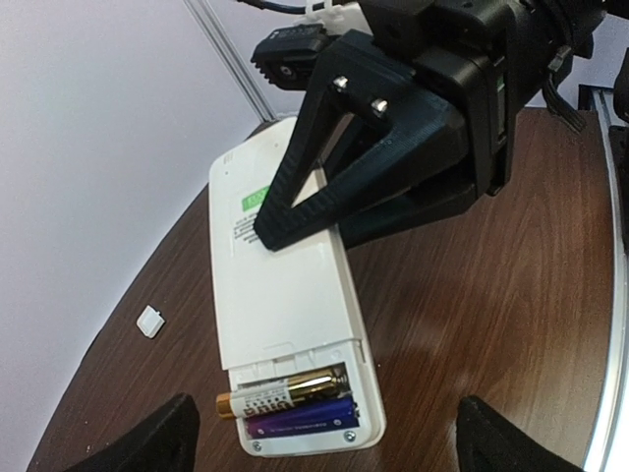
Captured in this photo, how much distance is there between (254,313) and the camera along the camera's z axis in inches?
4.61

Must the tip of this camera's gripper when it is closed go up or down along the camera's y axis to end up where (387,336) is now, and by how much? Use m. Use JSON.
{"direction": "down", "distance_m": 0.032}

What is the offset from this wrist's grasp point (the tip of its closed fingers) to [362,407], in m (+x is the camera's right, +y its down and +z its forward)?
(0.011, -0.004, -0.001)

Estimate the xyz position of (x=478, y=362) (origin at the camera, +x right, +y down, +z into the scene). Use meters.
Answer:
(0.130, 0.097, 0.245)

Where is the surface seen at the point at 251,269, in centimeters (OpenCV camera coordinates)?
(-2.7, 0.9, 12.3)

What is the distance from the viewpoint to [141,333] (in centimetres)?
45.7

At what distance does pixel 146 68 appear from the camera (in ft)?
1.783

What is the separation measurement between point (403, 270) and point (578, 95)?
1.389ft

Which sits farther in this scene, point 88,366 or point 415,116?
point 88,366

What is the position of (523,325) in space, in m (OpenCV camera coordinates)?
(0.173, 0.069, 0.244)

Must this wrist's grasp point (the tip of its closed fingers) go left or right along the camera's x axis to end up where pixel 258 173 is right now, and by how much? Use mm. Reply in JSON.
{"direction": "left", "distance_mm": 28}

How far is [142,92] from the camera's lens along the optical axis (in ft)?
1.808

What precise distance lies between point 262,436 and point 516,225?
316 mm

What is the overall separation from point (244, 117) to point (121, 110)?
0.313m

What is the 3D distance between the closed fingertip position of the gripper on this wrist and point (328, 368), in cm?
1.6

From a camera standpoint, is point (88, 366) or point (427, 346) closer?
point (427, 346)

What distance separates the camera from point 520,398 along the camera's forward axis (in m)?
0.210

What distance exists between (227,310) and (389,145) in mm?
84

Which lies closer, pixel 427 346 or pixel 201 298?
pixel 427 346

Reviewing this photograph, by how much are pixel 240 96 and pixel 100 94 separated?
0.346 metres

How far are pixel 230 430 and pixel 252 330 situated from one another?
0.828ft

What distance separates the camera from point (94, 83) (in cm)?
46.8

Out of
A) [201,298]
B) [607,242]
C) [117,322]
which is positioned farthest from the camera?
[117,322]

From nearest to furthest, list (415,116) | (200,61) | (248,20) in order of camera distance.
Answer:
(415,116) < (248,20) < (200,61)

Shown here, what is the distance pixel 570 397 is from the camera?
0.620 ft

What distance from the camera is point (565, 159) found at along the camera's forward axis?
0.323 metres

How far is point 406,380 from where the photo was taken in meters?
0.264
